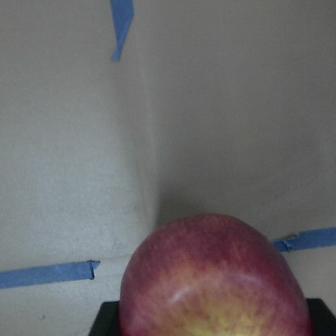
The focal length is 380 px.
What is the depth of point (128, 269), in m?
0.149
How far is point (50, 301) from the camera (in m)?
0.202
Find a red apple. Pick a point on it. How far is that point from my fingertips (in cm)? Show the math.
Where the fingertips would meet: pixel (210, 315), depth ≈ 16.0 cm
Red apple: pixel (213, 301), depth ≈ 12.8 cm
Ahead = object depth − fingertip depth = 12.8 − 16.0 = -3.2 cm
Right of the fingertips ≈ -0.1 cm
Down from the fingertips ≈ -1.6 cm
Straight-line distance = √(ahead² + right² + down²) = √((-3.2)² + (-0.1)² + (-1.6)²) = 3.6 cm
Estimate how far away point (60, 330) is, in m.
0.206
